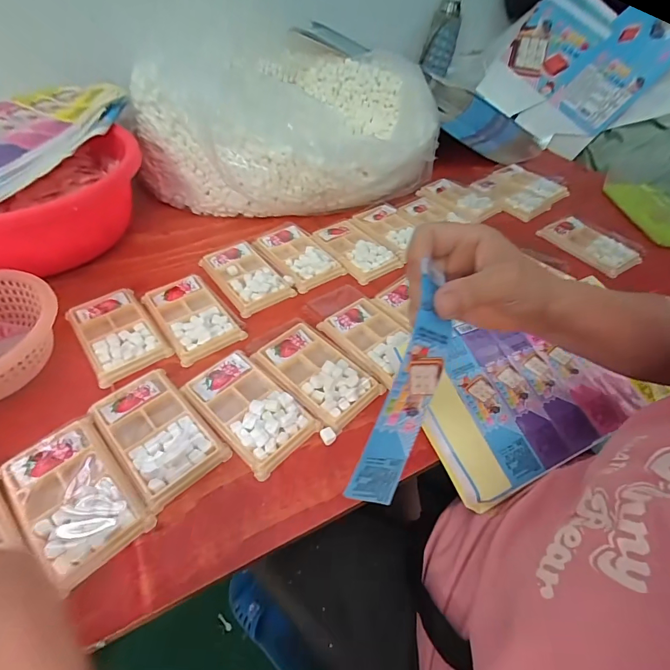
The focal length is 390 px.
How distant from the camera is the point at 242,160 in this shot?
0.569 metres

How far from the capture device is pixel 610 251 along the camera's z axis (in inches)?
22.78

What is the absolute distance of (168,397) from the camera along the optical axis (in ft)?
1.314

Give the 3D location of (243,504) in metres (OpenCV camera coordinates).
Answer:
(-0.081, 0.149, 0.344)

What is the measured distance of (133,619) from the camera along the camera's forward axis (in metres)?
0.283

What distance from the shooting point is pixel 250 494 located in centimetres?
35.0

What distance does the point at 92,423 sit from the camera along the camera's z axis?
1.242ft

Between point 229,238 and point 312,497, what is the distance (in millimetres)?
421

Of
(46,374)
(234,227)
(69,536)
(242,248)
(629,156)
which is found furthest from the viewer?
(629,156)

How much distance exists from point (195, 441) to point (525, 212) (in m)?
0.628

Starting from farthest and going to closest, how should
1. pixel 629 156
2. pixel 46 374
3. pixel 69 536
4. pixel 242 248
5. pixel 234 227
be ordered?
1. pixel 629 156
2. pixel 234 227
3. pixel 242 248
4. pixel 46 374
5. pixel 69 536

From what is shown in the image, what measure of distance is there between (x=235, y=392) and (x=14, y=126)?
52.0 centimetres

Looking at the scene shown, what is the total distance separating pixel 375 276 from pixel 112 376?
347mm

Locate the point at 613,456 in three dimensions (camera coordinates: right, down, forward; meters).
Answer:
(0.205, 0.089, 0.287)

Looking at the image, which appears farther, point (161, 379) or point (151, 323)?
point (151, 323)

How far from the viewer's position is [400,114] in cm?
69.5

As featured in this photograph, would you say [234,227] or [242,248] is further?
[234,227]

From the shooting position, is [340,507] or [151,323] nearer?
[340,507]

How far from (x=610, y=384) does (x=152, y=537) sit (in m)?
0.480

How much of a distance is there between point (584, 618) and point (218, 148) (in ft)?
2.042

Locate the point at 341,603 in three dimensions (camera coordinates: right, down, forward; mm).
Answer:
(6, 267, 388)

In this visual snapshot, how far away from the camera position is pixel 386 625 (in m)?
0.377

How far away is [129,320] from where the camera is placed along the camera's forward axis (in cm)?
46.9
